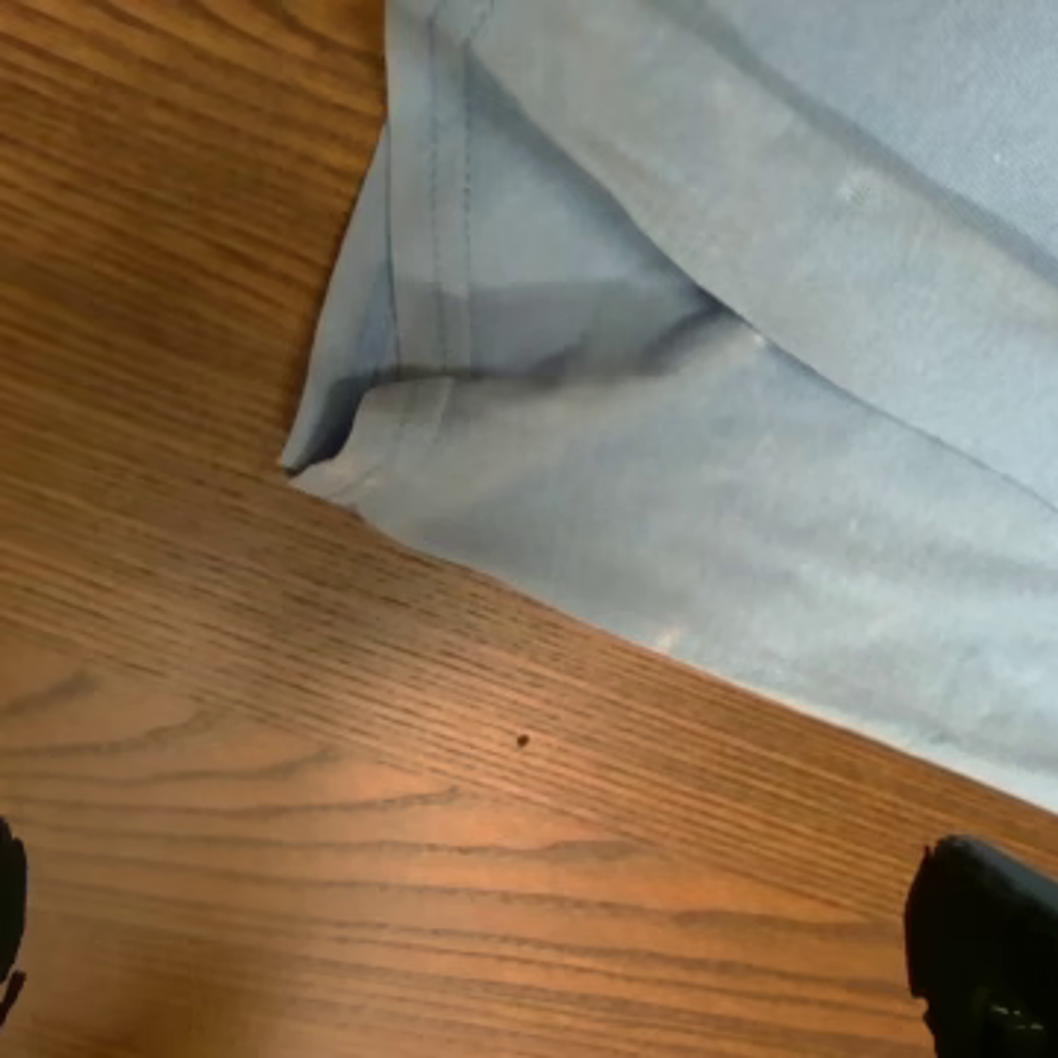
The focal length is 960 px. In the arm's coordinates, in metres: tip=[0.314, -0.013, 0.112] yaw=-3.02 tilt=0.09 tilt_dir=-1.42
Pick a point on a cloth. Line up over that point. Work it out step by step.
Cloth: at (865, 336)
Where the gripper would land: (471, 488)
Offset right in the picture ~ 0.079 m
Offset up in the picture ~ 0.035 m
Picture right, in the arm's axes = (cos(yaw), sin(yaw)) = (cos(-3.02), sin(-3.02)) = (-0.993, -0.121)
Picture up, in the arm's axes = (-sin(yaw), cos(yaw)) = (0.121, -0.993)
Move = offset right * picture right + offset up * picture up = 0.079 * (-0.993, -0.121) + 0.035 * (0.121, -0.993) = (-0.074, -0.044) m
Goal = tip + move = (0.314, -0.013) + (-0.074, -0.044) = (0.240, -0.057) m
Length of the move = sqrt((-0.074)**2 + (-0.044)**2) = 0.086 m
Lined up to begin with (within 0.02 m)? 0.086 >= 0.02, so no
